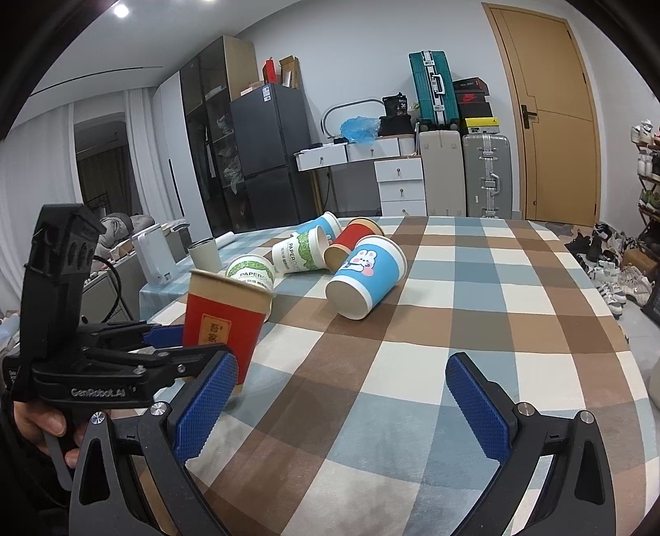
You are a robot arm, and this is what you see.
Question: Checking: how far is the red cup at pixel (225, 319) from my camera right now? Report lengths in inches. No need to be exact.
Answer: 7 in.

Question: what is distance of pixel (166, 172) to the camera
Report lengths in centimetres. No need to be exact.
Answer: 259 cm.

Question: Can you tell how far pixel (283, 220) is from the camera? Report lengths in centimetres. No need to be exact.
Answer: 225 cm.

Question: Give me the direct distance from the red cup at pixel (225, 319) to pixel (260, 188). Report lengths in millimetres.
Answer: 2288 mm.

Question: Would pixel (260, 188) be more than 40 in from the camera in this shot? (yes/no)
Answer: Yes.

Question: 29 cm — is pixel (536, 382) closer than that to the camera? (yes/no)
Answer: Yes.

